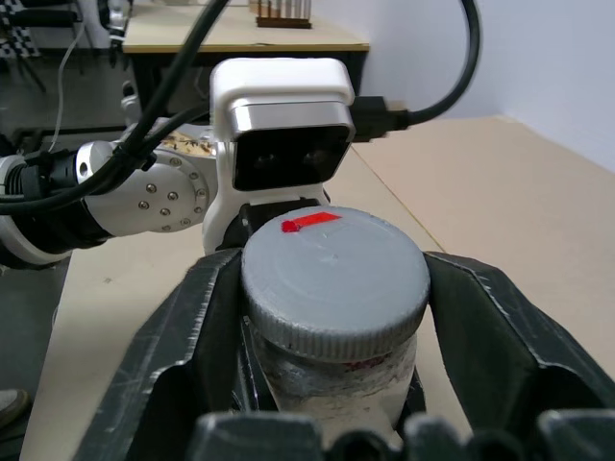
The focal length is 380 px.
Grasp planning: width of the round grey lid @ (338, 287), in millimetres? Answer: 44 millimetres
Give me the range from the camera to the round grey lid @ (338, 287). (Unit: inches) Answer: 3.5 inches
